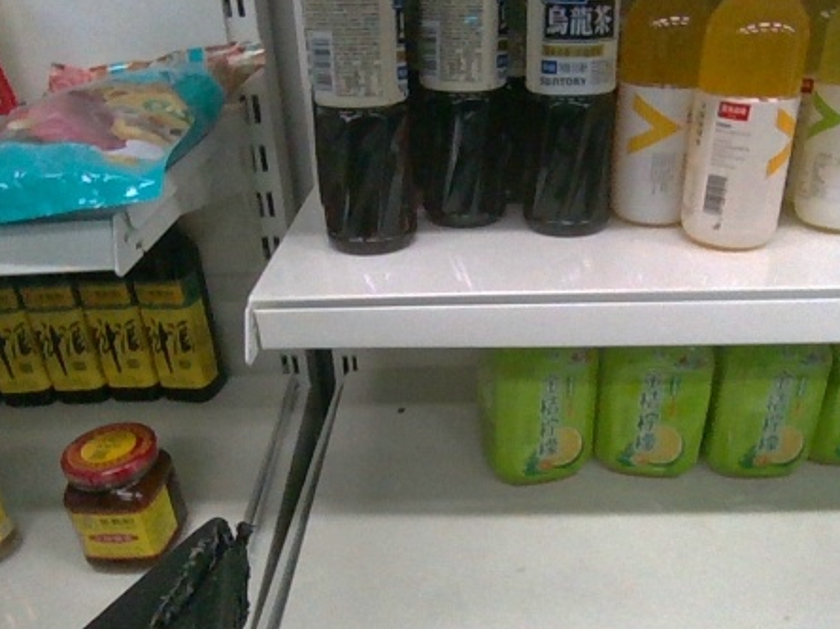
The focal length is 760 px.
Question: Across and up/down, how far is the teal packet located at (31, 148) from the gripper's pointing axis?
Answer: Left 26.0 centimetres and down 4.4 centimetres

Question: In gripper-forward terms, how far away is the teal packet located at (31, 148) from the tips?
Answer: 35.9 centimetres

